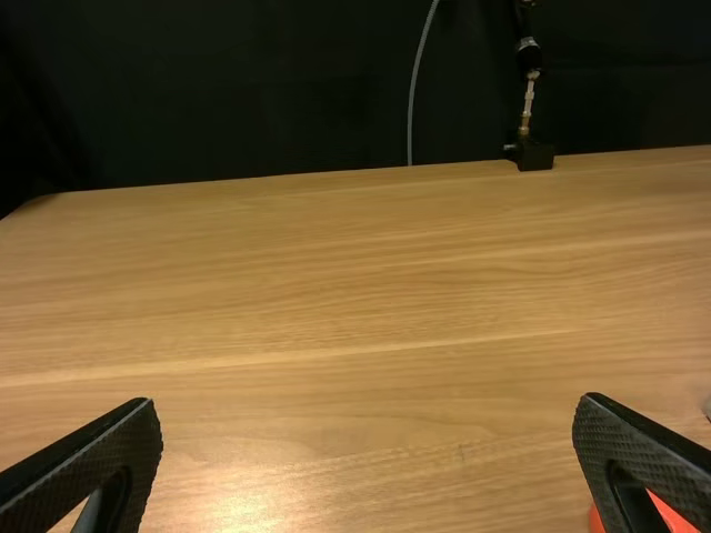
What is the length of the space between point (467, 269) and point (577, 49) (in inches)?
18.14

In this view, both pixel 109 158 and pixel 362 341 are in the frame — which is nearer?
pixel 362 341

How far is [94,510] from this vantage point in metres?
0.064

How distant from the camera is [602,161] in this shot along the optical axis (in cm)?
59.0

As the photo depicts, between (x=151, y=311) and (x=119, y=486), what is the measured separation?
1.050 feet

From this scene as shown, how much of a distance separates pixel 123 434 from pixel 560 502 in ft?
0.721

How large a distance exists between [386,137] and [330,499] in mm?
558

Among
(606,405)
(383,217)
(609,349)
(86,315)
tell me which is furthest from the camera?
(383,217)

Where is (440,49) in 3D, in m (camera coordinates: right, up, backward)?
(0.116, 0.307, -0.617)

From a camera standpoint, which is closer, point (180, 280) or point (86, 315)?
point (86, 315)

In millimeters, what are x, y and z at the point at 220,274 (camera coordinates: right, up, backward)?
(-127, -10, -398)

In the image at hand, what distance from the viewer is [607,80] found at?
0.659 m

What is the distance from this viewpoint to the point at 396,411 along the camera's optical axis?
26.6cm

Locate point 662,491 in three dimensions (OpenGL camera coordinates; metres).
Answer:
(0.041, -0.031, -0.059)

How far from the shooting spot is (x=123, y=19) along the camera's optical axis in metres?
0.562

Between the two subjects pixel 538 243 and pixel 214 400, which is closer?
pixel 214 400

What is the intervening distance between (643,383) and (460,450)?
0.432 feet

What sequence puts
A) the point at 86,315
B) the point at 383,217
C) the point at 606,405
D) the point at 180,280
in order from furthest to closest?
the point at 383,217 → the point at 180,280 → the point at 86,315 → the point at 606,405

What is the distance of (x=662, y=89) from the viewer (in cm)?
67.2

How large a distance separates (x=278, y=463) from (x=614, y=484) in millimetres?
206

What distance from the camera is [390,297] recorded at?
1.181ft

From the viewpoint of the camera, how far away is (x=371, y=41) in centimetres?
60.5

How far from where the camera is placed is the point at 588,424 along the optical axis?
7.6 cm
